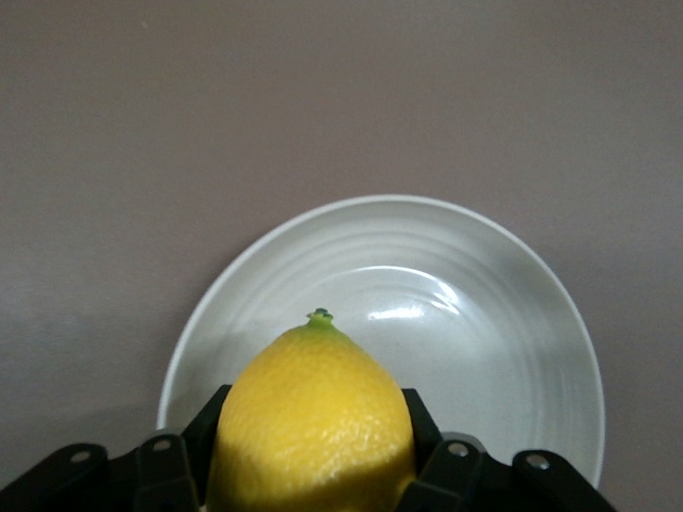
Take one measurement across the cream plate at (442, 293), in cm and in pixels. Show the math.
True size ≈ 17.6 cm
Edges: (202, 300), (594, 352)
Apparent size = sqrt((594 - 202)^2 + (352 - 300)^2) = 395 px
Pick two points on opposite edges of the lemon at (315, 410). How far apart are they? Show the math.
True size ≈ 5.4 cm
Edges: (222, 410), (407, 410)
Apparent size = 407 - 222 = 185 px
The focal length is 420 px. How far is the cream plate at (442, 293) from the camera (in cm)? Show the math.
Depth = focal length * true size / apparent size = 420 * 17.6 / 395 = 18.7 cm
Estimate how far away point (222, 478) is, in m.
0.11
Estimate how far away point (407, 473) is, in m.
0.11
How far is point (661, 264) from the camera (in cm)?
24.0
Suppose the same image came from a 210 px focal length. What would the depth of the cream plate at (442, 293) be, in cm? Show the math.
Depth = focal length * true size / apparent size = 210 * 17.6 / 395 = 9.4 cm
